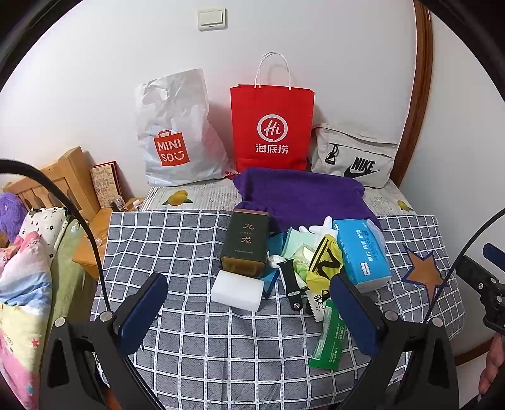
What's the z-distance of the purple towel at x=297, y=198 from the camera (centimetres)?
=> 51.8 centimetres.
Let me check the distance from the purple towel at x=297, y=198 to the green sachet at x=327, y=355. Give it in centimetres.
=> 39.3 centimetres.
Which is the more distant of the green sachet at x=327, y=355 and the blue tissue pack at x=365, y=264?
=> The blue tissue pack.
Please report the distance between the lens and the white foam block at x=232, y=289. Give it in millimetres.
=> 300 millimetres.
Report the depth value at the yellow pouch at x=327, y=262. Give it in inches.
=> 12.9 inches.
